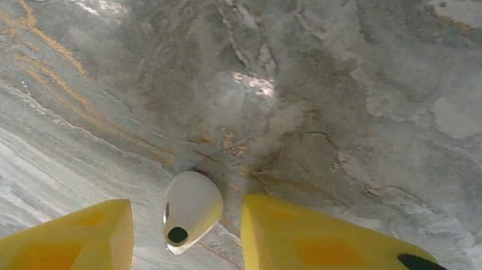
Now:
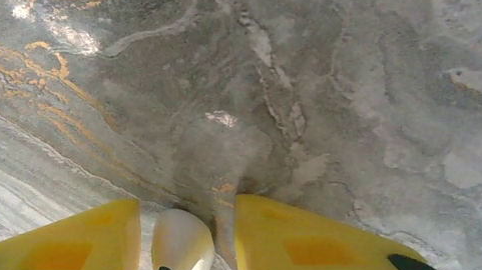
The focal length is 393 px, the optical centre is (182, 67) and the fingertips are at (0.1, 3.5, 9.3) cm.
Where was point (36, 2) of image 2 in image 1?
out of view
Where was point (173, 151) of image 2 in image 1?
[146, 100]
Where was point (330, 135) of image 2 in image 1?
[304, 80]
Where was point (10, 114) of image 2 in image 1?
out of view
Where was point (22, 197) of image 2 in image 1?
[13, 148]
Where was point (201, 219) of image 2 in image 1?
[182, 172]
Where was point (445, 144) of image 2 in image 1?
[433, 88]
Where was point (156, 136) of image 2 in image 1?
[127, 84]
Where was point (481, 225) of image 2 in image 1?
[481, 180]
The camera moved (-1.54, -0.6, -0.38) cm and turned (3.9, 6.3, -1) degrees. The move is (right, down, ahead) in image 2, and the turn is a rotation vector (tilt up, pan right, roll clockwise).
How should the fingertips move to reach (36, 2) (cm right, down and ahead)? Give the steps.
Match in image 1: out of view, so can't triangulate
Depth by eye ≈ 7.5 cm
Right of the camera = (x - centre x) * depth / focal length = (36 - 182) * 7.5 / 393 = -2.8 cm
Down from the camera = (y - centre y) * depth / focal length = (2 - 67) * 7.5 / 393 = -1.2 cm
Offset = (right, down, depth) - fingertips = (-2.8, -1.2, 7.5) - (0.1, 3.5, 9.3) = (-2.9, -4.7, -1.8) cm
Between the fingers? no
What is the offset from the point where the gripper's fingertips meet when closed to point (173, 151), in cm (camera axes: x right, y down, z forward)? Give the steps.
Match in image 1: (146, 100)
Lens distortion: small
Corrected for the turn = (146, 100) rotated by (-3.9, -6.3, 1) degrees = (100, 127)
Parallax in x = 100 - 173 = -73 px
Pixels from centre = 100 - 182 = -82 px
Depth = (focal length * move right - pixels from centre * move ahead) / parallax = (393 * (-1.54) - (-82) * (-0.38)) / (-73) = (-605.22 - 31.16) / (-73) = -636.38 / (-73) = 8.7 cm
Right of the camera = (x - centre x) * depth / focal length = (173 - 182) * 8.7 / 393 = -0.2 cm
Down from the camera = (y - centre y) * depth / focal length = (151 - 67) * 8.7 / 393 = 1.9 cm
Offset = (right, down, depth) - fingertips = (-0.2, 1.9, 8.7) - (0.1, 3.5, 9.3) = (-0.3, -1.6, -0.6) cm
Between the fingers? maybe
